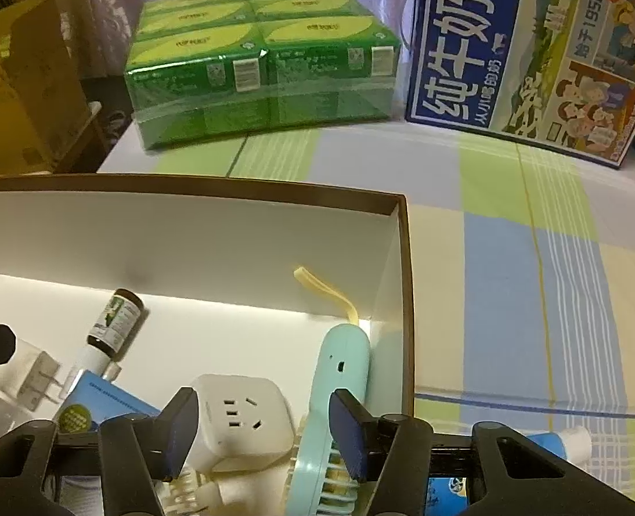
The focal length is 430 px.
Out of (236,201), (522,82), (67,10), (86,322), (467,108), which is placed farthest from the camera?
(67,10)

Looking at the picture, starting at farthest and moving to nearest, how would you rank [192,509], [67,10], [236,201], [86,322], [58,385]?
[67,10], [86,322], [58,385], [236,201], [192,509]

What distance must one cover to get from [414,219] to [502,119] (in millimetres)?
182

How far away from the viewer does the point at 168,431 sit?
92 millimetres

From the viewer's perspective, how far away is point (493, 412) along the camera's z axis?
261 millimetres

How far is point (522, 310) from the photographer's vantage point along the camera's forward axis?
311 millimetres

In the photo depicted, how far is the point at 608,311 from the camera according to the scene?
312 mm

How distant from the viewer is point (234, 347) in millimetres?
284

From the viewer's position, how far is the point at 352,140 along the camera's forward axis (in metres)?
0.432

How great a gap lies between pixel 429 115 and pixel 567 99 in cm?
15.9

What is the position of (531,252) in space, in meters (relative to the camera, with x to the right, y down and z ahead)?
(0.188, -0.008, 0.348)

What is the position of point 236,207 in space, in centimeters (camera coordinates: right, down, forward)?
(-4.3, -2.7, 22.8)

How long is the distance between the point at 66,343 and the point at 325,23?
1.266 feet

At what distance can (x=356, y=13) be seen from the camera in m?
0.430

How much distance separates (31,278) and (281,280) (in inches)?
8.72

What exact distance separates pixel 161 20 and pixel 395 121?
28.9 centimetres

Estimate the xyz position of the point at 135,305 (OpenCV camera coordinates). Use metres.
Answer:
(-0.125, 0.032, 0.280)

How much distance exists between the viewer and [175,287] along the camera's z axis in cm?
29.3

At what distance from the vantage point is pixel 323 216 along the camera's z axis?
22.8 cm

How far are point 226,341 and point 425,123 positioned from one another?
0.322 m

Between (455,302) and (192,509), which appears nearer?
(192,509)

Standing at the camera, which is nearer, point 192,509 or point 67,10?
point 192,509
